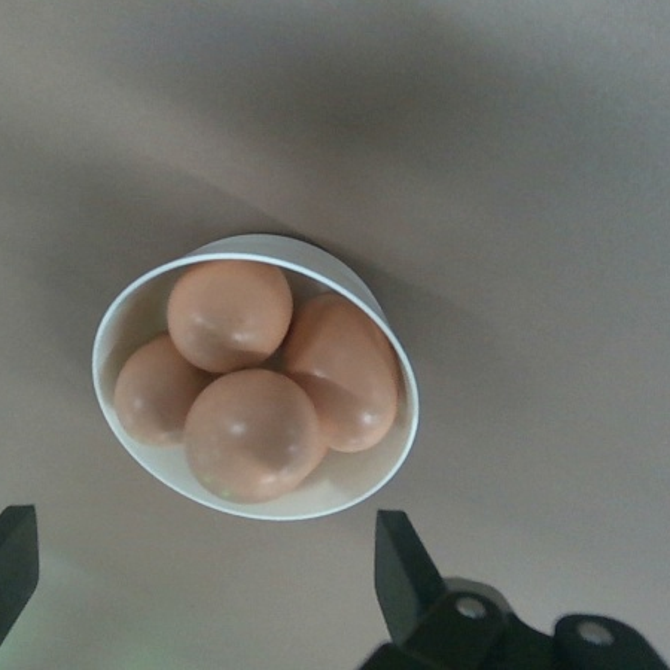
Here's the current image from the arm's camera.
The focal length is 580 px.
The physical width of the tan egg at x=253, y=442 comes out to 1.7 inches.
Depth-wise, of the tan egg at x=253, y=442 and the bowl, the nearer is the tan egg.
